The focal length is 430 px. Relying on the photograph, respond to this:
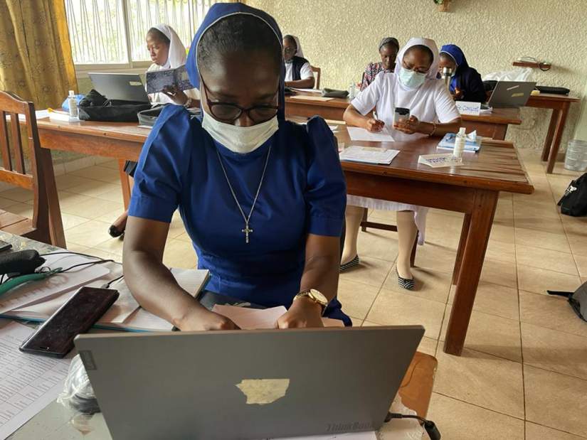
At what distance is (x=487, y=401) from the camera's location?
1.64m

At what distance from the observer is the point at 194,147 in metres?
1.00

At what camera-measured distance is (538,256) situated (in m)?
2.87

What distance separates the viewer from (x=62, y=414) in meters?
0.60

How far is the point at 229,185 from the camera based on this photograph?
39.5 inches

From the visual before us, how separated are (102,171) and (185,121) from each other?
3583 millimetres

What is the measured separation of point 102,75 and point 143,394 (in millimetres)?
2421

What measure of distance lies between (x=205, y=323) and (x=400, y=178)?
1.27m

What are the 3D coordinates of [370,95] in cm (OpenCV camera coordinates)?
(48, -78, 268)

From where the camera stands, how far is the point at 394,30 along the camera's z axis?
19.2ft

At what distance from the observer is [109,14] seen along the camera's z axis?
4.29m

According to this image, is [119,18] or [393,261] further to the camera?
[119,18]

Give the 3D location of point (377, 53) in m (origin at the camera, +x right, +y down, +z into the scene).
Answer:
(1.18, -2.35, 6.05)

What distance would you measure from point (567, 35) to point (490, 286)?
4.37 meters

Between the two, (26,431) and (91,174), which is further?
(91,174)

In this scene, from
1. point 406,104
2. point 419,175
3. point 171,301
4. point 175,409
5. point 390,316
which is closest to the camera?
point 175,409

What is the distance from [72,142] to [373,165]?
1.62 metres

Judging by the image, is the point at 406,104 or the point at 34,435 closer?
the point at 34,435

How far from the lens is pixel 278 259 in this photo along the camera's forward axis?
108 centimetres

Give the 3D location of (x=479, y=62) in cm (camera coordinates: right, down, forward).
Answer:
(242, -206, 560)

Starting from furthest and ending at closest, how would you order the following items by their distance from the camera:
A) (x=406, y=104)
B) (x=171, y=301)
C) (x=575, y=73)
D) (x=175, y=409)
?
(x=575, y=73) → (x=406, y=104) → (x=171, y=301) → (x=175, y=409)

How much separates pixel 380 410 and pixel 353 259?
6.70 feet

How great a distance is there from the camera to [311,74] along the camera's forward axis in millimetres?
4633
